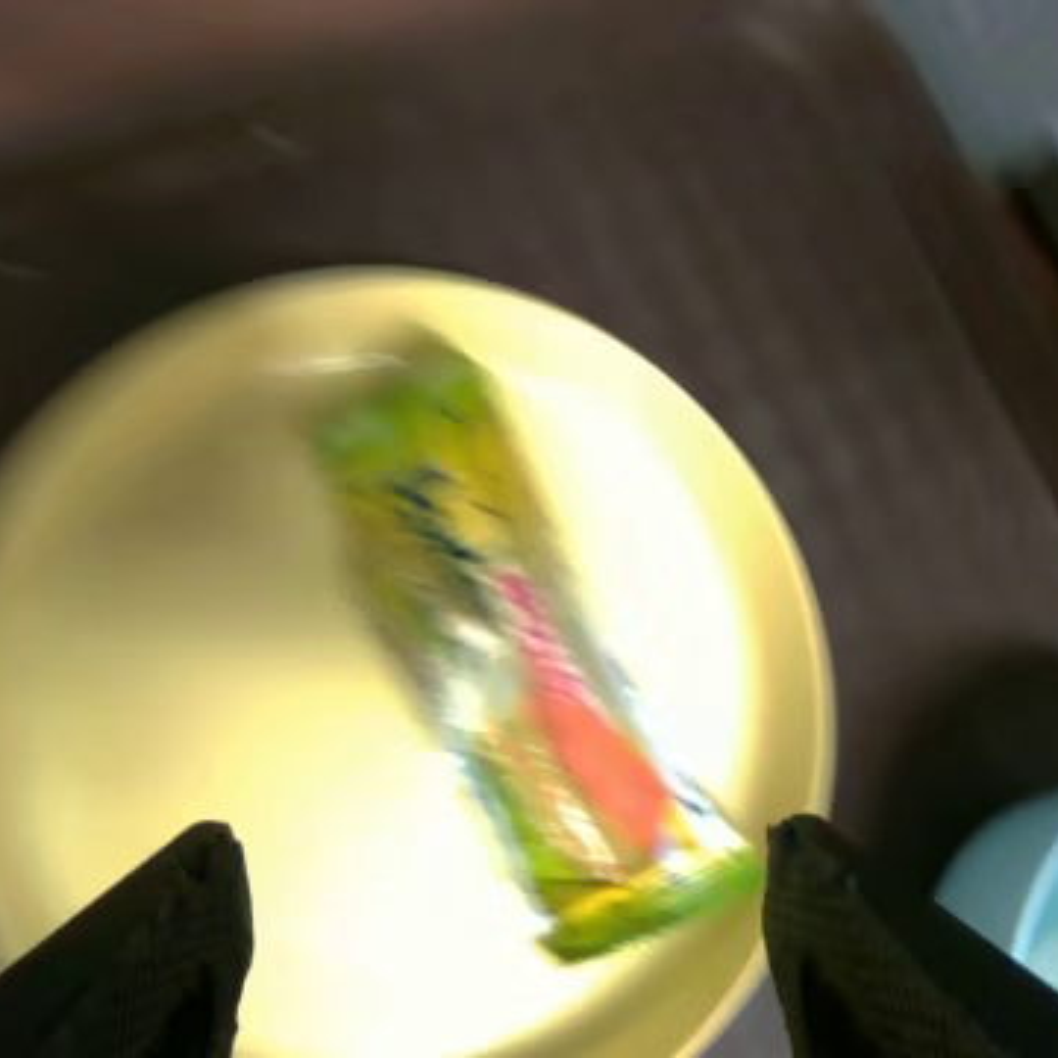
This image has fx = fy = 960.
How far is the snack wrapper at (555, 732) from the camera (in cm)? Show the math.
Real size: about 13.5 cm
Edge pixels: (365, 394), (664, 925)
Size in the image = sqrt((664 - 365)^2 + (925 - 394)^2) = 609 px
Depth = focal length * real size / size in the image = 960 * 13.5 / 609 = 21.3 cm
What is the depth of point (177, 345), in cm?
20.3
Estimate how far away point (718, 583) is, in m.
0.231
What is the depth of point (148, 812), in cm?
19.8
